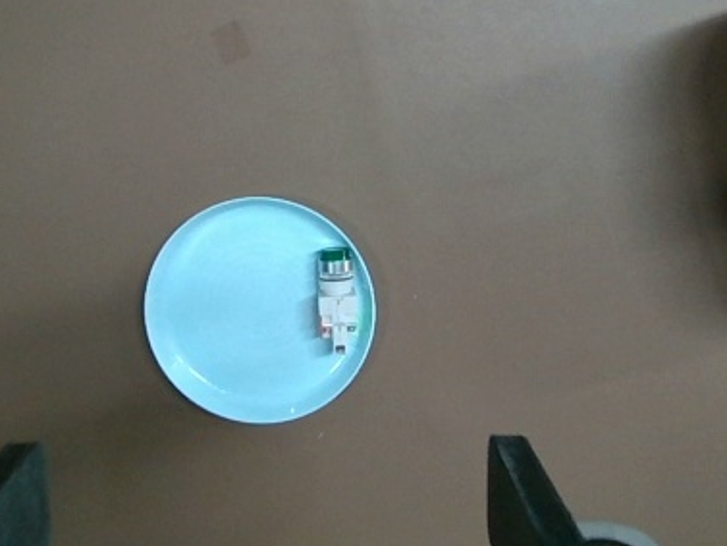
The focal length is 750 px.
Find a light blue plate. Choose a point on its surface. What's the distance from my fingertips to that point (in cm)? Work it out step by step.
Where the fingertips would meet: pixel (272, 457), depth: about 16.4 cm
Light blue plate: pixel (238, 344), depth: about 60.9 cm
Forward = object depth - fingertip depth = 60.9 - 16.4 = 44.5 cm
Right of the fingertips: about -5.6 cm
Down from the fingertips: about 7.6 cm
Distance = sqrt(forward^2 + right^2 + down^2) = sqrt(44.5^2 + (-5.6)^2 + 7.6^2) = 45.5 cm
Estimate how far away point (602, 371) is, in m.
0.61
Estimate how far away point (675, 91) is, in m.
0.59
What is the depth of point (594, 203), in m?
0.60
